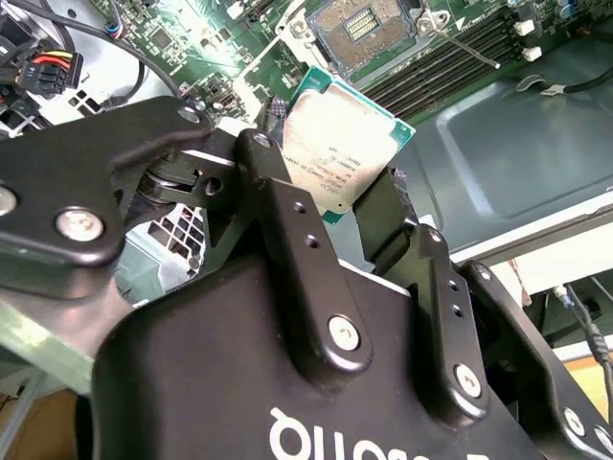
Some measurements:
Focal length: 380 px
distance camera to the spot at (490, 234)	19.9 cm
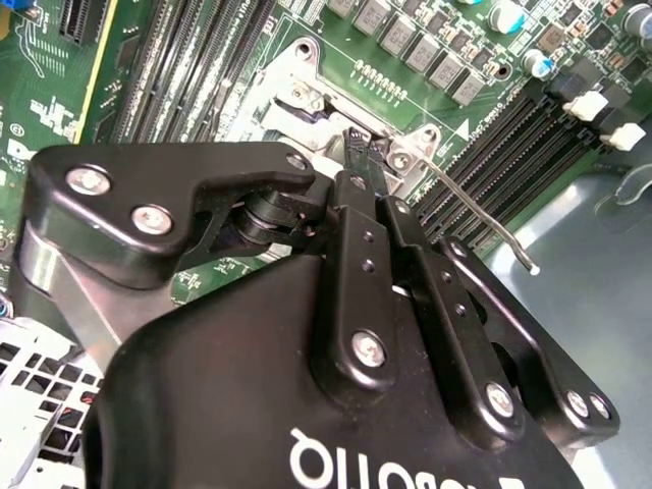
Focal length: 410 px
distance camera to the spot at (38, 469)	18.1 cm
